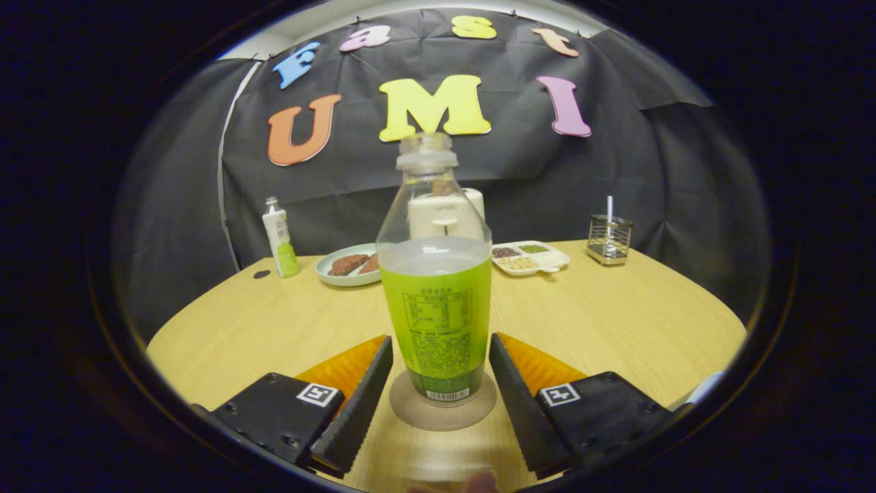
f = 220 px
Q1. How broad is the bottle at column 433, row 237? A rough figure will do.
A1. approx. 53 millimetres

Q2. what depth is the round brown coaster at
A rough figure will do.
A2. approx. 121 millimetres

